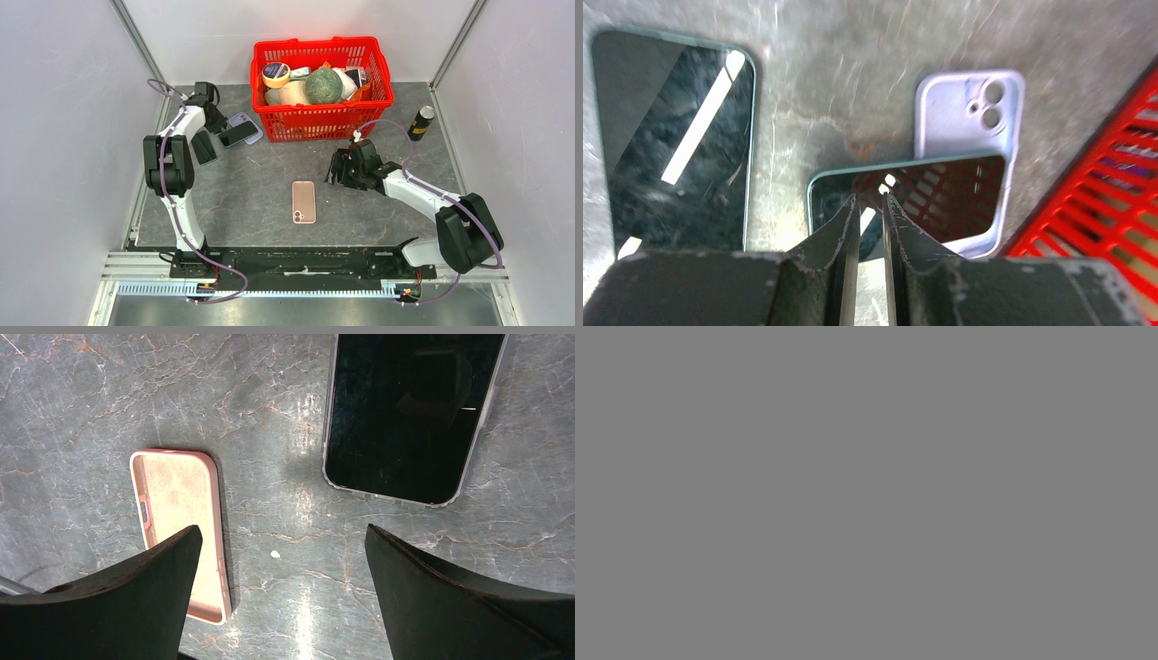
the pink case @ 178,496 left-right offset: 83 millimeters left.
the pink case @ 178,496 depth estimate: 233 millimeters.
